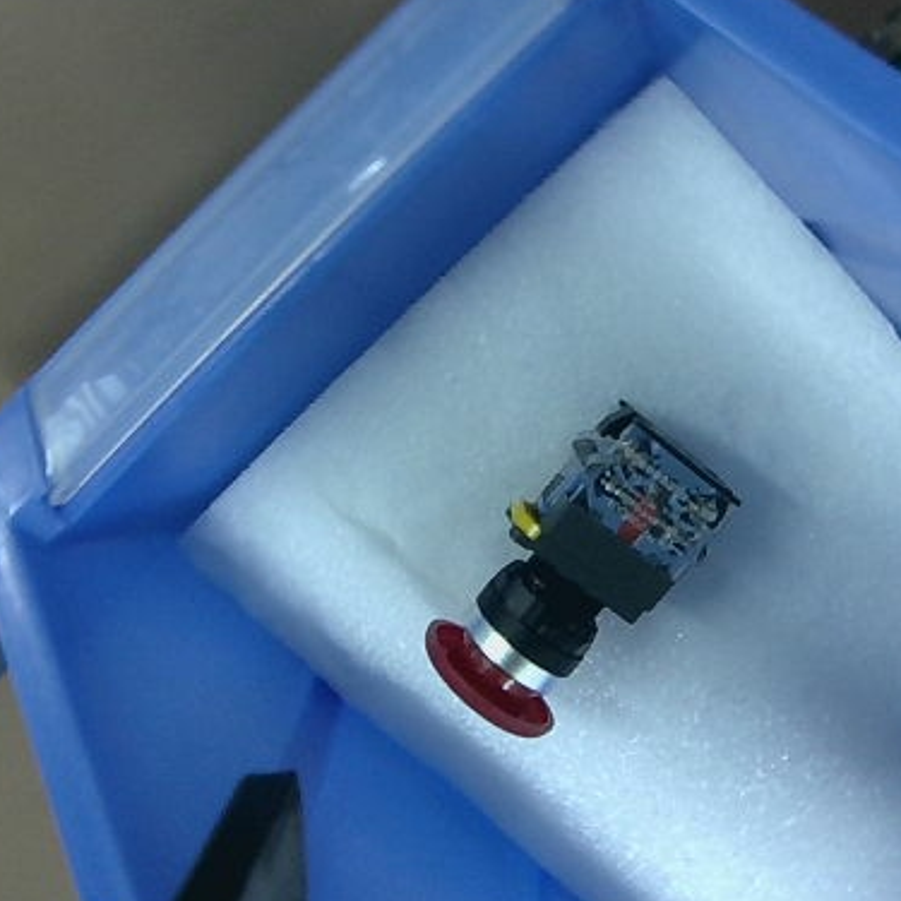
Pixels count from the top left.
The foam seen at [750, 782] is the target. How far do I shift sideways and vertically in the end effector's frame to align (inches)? Right: 1.7 inches, down: 2.5 inches.
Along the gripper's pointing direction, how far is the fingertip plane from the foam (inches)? Roughly 5.5 inches.
